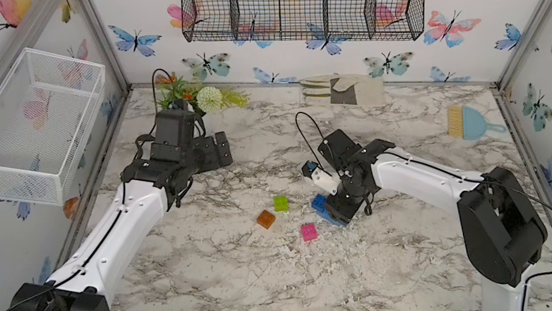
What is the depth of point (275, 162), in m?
1.057
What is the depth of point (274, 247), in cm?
91.0
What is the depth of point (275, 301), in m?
0.838
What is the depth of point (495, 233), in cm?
50.8
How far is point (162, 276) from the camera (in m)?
0.872
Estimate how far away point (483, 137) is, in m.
1.111
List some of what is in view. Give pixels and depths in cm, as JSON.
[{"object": "orange lego brick", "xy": [266, 219], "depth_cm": 94.3}, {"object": "blue dustpan brush", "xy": [464, 122], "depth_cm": 114.0}, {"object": "potted flower plant", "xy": [202, 98], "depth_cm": 97.6}]
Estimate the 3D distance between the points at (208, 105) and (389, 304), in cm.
60.6
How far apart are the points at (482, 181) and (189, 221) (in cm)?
66.8
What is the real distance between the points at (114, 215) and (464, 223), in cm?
45.3
